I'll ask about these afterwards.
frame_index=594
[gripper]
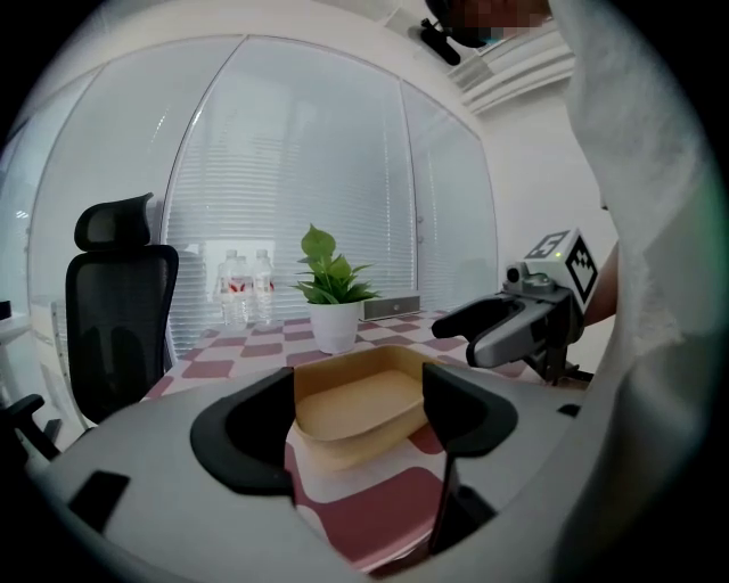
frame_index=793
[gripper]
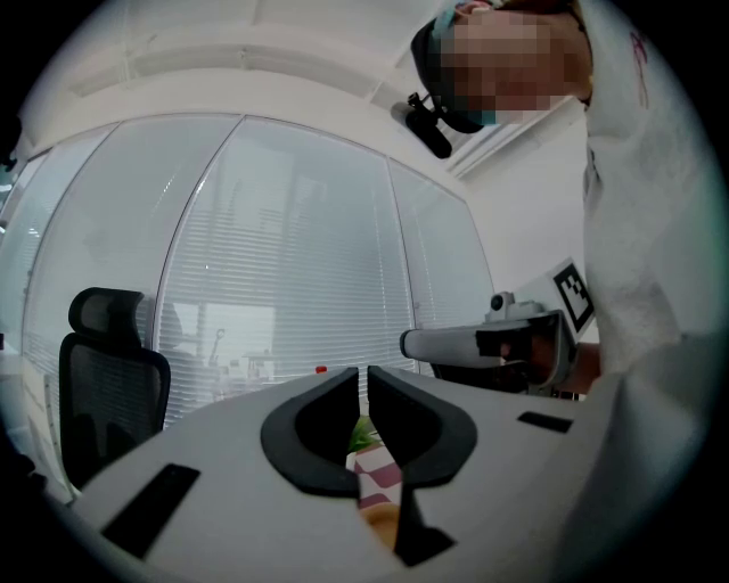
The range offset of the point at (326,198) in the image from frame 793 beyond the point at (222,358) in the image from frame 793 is 349 millimetres.
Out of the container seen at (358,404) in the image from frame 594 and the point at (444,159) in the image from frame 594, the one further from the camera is the point at (444,159) in the image from frame 594.
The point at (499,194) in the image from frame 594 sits 1304 millimetres from the camera.
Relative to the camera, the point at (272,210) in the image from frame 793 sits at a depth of 658 millimetres.
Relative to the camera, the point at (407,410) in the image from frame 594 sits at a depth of 119 millimetres.
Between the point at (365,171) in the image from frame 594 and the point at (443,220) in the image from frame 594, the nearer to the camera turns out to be the point at (365,171) in the image from frame 594.
